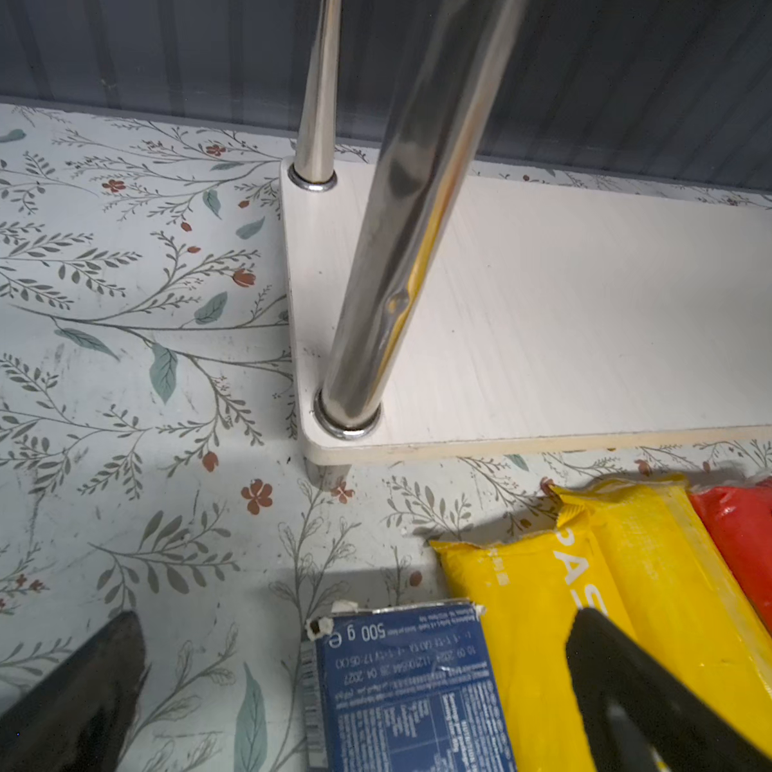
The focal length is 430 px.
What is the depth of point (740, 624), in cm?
20.8
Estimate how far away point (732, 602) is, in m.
0.21
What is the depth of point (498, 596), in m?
0.20
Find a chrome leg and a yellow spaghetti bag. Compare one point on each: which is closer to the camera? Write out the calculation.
Chrome leg: at (439, 116), depth ≈ 8.7 cm
Yellow spaghetti bag: at (700, 631), depth ≈ 20.4 cm
Compare the depths: 8.7 < 20.4
Closer to the camera: chrome leg
